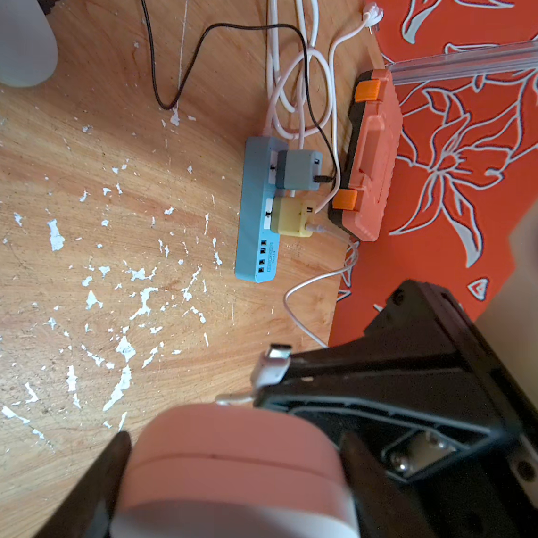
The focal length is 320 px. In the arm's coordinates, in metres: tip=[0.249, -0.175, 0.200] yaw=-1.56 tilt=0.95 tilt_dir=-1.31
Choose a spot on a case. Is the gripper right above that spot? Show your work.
Case: pixel (232, 479)
Spot straight below the gripper: (0, 305)
Error right in the image ≈ -0.021 m (measured parallel to the ground, though from here the point appears right of the landing spot)
Error up in the image ≈ 0.016 m (measured parallel to the ground, though from here the point appears below the landing spot)
Image right, in the arm's axes = (cos(yaw), sin(yaw)) = (cos(-1.56), sin(-1.56)) = (0.011, -1.000)
Image up, in the arm's axes = (-sin(yaw), cos(yaw)) = (1.000, 0.011)
Move = error right * image right + error up * image up = -0.021 * (0.011, -1.000) + 0.016 * (1.000, 0.011) = (0.016, 0.021) m
New position = tip + move = (0.249, -0.175) + (0.016, 0.021) = (0.265, -0.154) m
Distance to move = sqrt(0.016^2 + 0.021^2) = 0.026 m
Lined up (within 0.02 m)? 0.026 >= 0.02, so no
